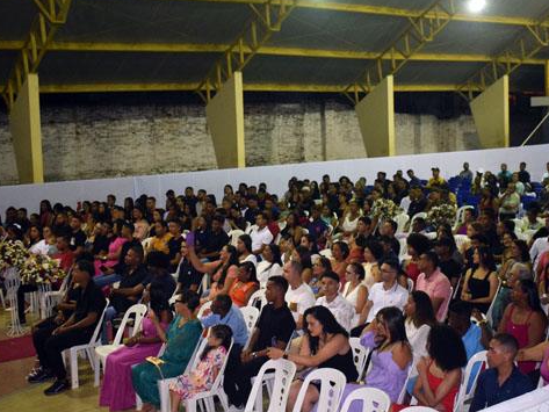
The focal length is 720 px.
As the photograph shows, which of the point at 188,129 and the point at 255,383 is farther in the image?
the point at 188,129

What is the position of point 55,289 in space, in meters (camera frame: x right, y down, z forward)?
(-2.68, 1.02, 8.99)

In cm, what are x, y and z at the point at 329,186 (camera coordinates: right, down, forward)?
(114, -41, 1492)

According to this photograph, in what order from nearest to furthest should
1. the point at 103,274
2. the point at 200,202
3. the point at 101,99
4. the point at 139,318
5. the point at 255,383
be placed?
the point at 255,383 < the point at 139,318 < the point at 103,274 < the point at 200,202 < the point at 101,99

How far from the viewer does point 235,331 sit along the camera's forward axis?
5645 mm

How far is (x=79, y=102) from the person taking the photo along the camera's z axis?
1853 cm

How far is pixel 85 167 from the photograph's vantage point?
18.9 metres

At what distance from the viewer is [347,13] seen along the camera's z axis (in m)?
17.4

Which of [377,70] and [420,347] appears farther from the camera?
[377,70]

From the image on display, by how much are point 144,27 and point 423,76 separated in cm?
987

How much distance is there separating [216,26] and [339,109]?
708 cm

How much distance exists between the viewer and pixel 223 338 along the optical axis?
5.25 metres

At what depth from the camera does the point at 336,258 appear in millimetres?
7441

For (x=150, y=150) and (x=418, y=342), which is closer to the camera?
(x=418, y=342)

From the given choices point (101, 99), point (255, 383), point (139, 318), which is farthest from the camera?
point (101, 99)

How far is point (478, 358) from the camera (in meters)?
4.58

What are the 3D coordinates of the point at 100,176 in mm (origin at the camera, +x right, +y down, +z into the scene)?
(-4534, -759, 19112)

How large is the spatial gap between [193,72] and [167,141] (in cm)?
231

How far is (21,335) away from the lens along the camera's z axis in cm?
837

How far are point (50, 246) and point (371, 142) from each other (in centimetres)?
1289

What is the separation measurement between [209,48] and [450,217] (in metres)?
9.26

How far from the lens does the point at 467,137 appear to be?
82.0 ft

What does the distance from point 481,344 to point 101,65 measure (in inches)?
540
